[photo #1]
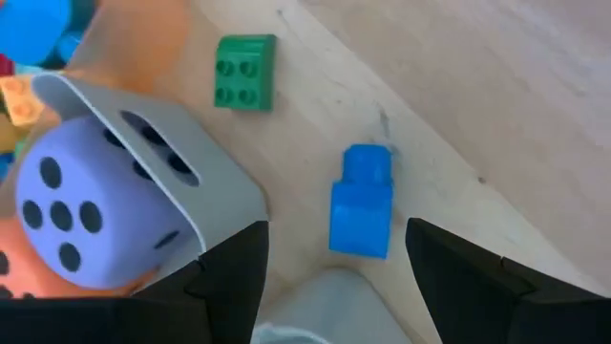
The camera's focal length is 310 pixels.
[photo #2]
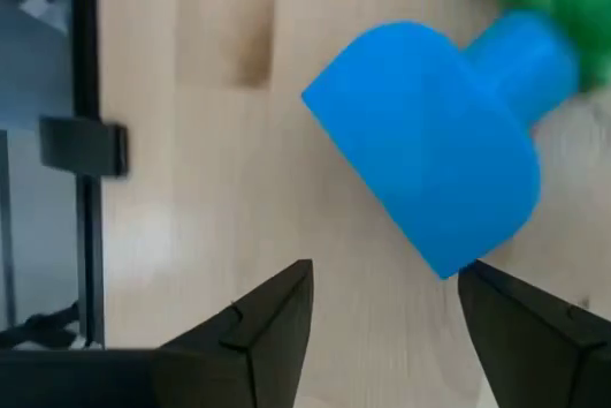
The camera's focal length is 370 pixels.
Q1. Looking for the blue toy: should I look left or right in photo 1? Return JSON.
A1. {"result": "left"}

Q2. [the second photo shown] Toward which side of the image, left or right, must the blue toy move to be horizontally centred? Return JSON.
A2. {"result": "left"}

